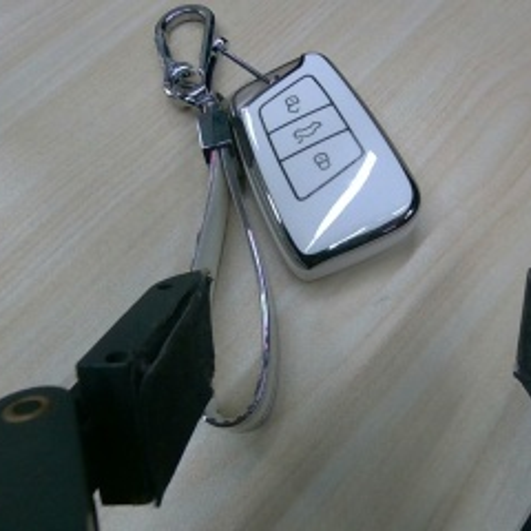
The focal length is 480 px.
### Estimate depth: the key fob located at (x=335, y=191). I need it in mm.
Maybe 129 millimetres.

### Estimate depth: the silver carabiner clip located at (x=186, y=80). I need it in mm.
Maybe 158 millimetres.

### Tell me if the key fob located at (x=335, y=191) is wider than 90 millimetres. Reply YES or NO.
NO.

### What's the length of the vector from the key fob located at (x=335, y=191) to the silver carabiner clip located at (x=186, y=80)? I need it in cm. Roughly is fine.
Just about 7 centimetres.

